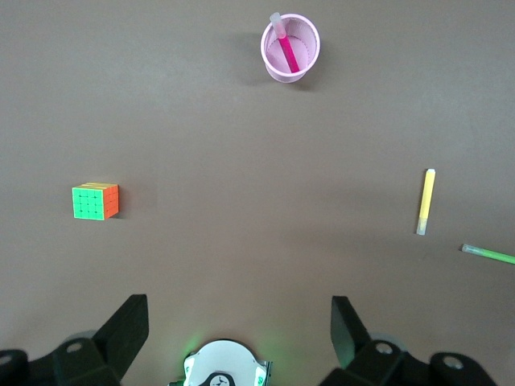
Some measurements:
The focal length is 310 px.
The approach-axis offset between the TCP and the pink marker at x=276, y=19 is 0.312 meters.
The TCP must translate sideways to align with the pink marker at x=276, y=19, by 0.034 meters right.
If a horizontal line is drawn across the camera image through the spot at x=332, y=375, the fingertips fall above it.
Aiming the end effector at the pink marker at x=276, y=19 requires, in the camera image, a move up.
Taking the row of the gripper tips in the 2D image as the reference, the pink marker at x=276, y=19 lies above it.
